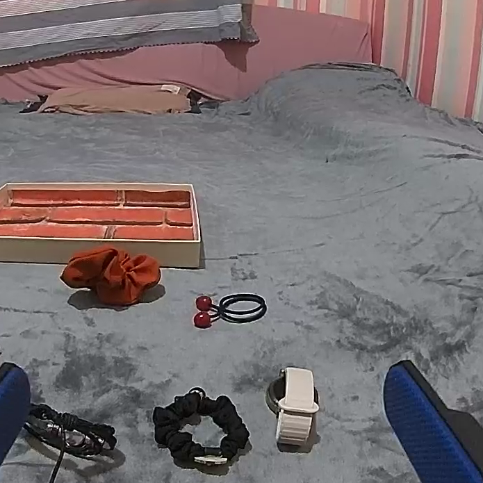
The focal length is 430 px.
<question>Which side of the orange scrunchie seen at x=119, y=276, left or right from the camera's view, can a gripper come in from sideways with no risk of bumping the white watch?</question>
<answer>left</answer>
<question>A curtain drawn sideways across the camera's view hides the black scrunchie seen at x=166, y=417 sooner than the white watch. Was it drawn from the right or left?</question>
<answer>left</answer>
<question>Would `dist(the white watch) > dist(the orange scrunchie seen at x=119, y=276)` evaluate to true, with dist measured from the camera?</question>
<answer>no</answer>
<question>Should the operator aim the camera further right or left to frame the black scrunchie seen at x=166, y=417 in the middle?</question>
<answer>left</answer>
